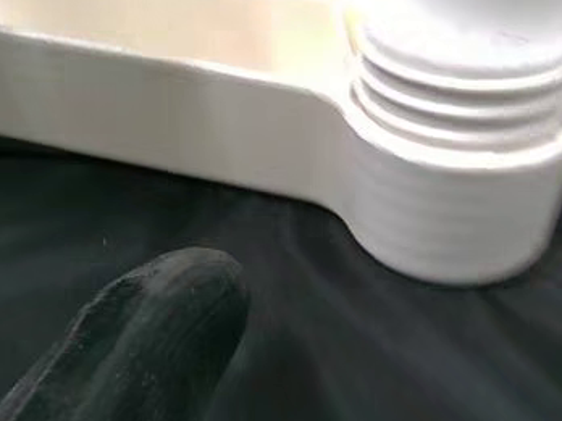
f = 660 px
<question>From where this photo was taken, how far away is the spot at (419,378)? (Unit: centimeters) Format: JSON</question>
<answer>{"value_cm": 12.7}</answer>
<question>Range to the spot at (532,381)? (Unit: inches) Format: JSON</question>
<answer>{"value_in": 4.9}</answer>
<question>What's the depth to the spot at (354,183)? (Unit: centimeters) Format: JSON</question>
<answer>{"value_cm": 14.5}</answer>
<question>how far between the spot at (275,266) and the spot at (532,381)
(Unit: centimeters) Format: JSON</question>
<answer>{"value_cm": 6.4}</answer>
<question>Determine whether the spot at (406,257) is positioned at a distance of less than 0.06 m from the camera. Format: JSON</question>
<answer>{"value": false}</answer>
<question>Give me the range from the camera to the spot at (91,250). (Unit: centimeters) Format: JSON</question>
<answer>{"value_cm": 16.7}</answer>
